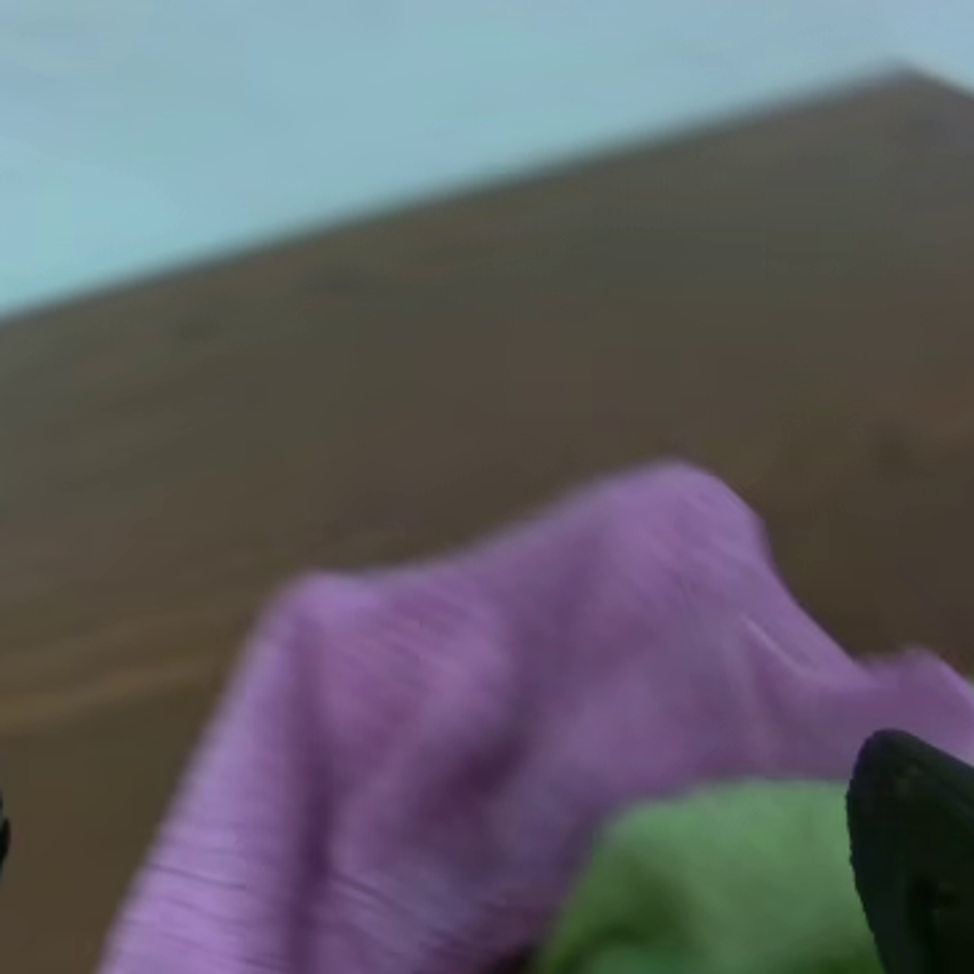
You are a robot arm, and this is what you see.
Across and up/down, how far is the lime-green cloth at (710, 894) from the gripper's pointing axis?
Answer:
right by 6.4 cm and down by 8.8 cm
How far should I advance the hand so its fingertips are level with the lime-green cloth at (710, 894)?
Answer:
approximately 6.3 cm
